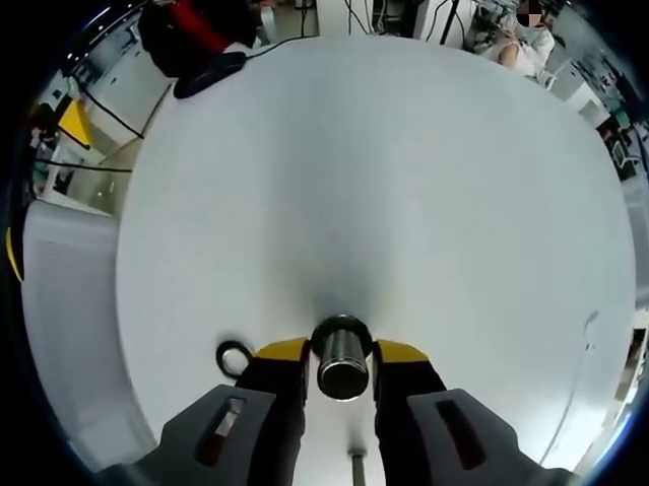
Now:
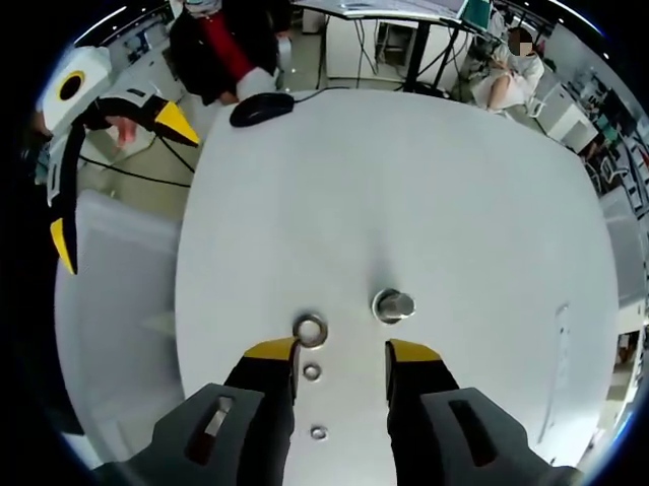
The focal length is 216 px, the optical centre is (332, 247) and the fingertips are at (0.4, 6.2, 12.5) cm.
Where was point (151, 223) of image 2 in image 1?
[93, 226]
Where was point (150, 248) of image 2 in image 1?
[92, 250]
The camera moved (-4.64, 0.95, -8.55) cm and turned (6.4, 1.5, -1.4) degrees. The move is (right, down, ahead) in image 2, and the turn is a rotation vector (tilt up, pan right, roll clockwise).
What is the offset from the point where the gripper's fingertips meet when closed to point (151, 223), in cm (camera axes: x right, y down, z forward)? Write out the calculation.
Match in image 1: (93, 226)
Lens distortion: too large to triangulate
Depth by eye ≈ 20.6 cm
Right of the camera ≈ -23.5 cm
Down from the camera ≈ -3.1 cm
From the fingertips = (right, down, depth) - fingertips = (-23.5, -3.1, 20.6) - (0.4, 6.2, 12.5) = (-23.9, -9.3, 8.1) cm
Between the fingers? no
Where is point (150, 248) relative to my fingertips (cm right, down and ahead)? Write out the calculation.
Match in image 1: (92, 250)
Lens distortion: too large to triangulate
Depth by eye ≈ 20.8 cm
Right of the camera ≈ -23.8 cm
Down from the camera ≈ 0.0 cm
From the fingertips = (right, down, depth) - fingertips = (-23.8, 0.0, 20.8) - (0.4, 6.2, 12.5) = (-24.2, -6.2, 8.3) cm
Between the fingers? no
